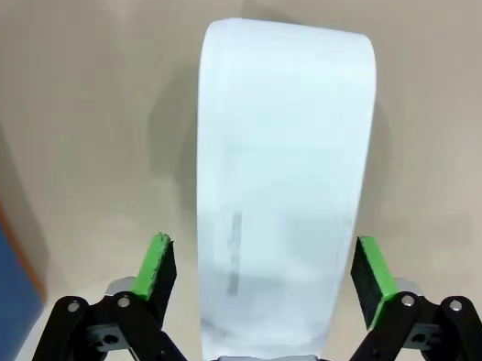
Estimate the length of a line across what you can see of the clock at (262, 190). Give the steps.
Actual size ≈ 4.4 cm
Edge pixels: (196, 188), (360, 193)
Size in pixels = √((360 - 196)² + (193 - 188)²) = 164 px
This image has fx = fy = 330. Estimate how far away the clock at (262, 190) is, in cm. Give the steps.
Distance from the camera = focal length × actual size / size in pixels = 330 × 4.4 / 164 = 8.9 cm
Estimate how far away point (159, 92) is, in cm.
15.3
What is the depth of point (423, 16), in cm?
13.5
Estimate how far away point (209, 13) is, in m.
0.140
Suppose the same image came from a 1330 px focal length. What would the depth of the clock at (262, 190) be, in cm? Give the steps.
Distance from the camera = focal length × actual size / size in pixels = 1330 × 4.4 / 164 = 35.7 cm
